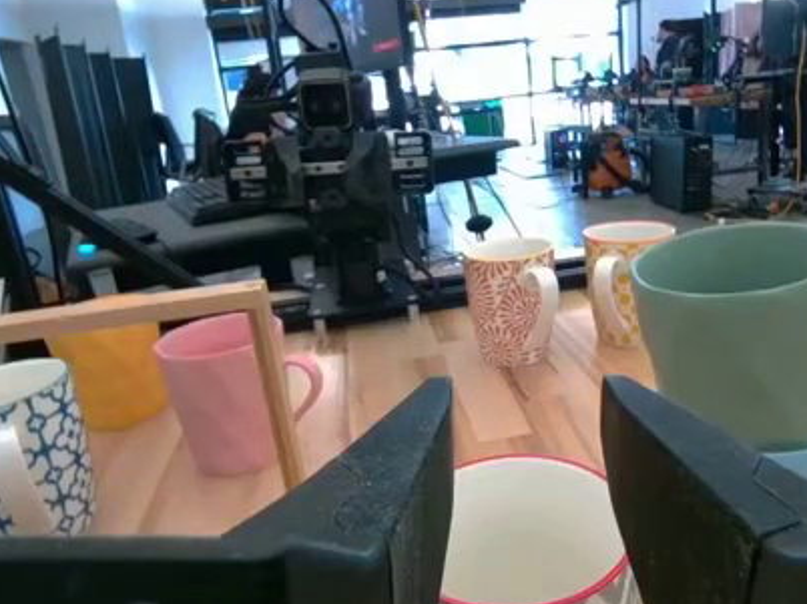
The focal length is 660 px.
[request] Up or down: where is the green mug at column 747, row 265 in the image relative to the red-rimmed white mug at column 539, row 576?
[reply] up
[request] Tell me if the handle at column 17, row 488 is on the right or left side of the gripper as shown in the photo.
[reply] left
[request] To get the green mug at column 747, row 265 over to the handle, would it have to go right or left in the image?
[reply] left
